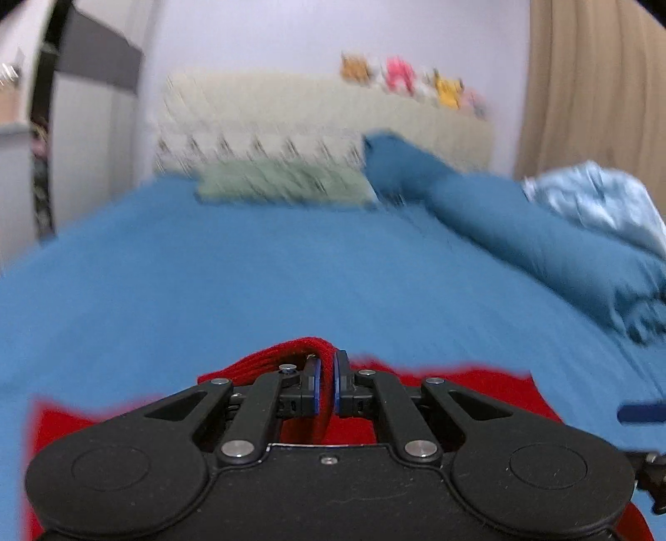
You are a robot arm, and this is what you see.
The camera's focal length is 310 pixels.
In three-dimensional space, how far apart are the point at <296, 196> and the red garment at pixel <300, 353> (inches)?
Around 38.0 in.
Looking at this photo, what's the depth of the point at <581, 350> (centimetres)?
40.1 cm.
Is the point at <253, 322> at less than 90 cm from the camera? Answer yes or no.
yes
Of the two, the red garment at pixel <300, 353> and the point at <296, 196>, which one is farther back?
That would be the point at <296, 196>.
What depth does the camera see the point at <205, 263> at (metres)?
Estimated at 0.521 m.
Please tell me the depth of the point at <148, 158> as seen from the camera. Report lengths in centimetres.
Somewhere near 125.6 cm.
